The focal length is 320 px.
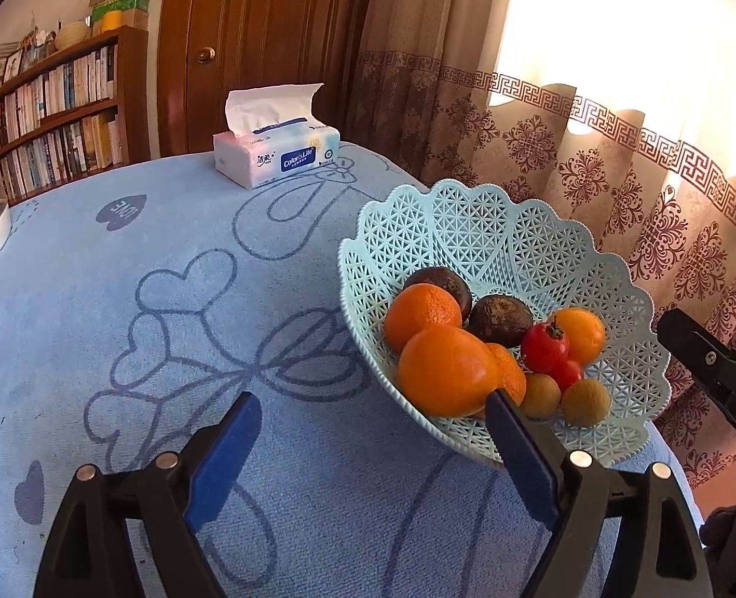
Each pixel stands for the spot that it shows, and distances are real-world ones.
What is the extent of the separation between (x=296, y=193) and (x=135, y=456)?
0.866 feet

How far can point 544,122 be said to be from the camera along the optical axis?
56.5cm

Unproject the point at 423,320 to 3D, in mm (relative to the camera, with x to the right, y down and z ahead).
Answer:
(25, 10, 144)

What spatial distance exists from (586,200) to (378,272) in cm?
55.0

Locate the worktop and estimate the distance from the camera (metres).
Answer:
(116,302), 0.167 metres

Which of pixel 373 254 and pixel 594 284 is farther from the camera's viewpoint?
pixel 594 284

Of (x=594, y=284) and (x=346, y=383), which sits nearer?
(x=346, y=383)

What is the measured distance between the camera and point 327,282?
213 mm

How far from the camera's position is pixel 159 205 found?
0.260 m

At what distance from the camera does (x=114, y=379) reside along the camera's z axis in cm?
13.1

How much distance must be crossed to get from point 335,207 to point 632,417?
28.1 cm

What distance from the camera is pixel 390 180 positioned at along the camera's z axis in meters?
0.357

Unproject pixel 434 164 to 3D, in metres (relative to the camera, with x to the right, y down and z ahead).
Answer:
(0.208, -0.427, 0.933)

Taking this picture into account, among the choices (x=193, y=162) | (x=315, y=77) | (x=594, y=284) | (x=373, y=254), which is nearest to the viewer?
(x=373, y=254)

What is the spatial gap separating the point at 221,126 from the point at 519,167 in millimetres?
1087

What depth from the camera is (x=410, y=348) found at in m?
0.122

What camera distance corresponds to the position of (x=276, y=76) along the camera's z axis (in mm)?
984

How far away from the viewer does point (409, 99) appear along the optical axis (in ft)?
2.681
